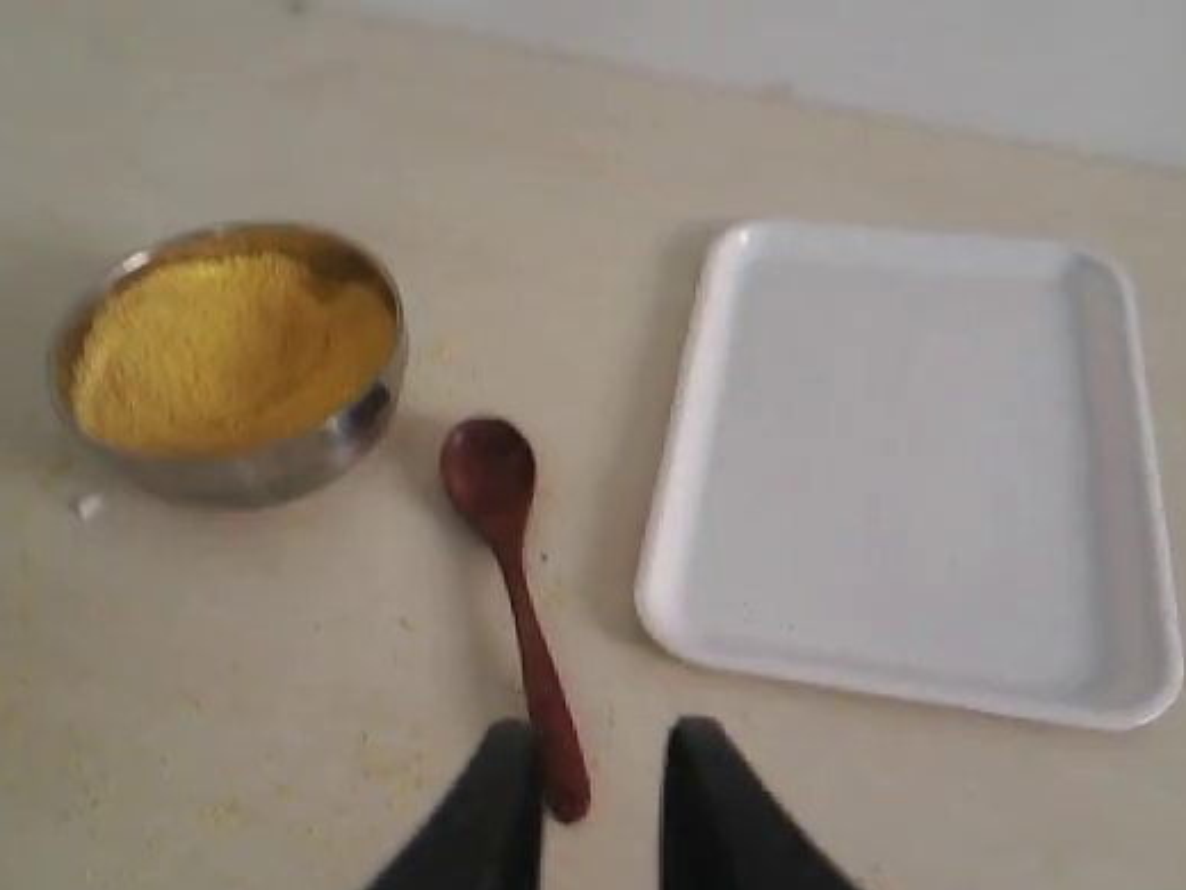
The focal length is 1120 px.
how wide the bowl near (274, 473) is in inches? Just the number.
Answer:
5.4
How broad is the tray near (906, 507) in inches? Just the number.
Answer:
7.6
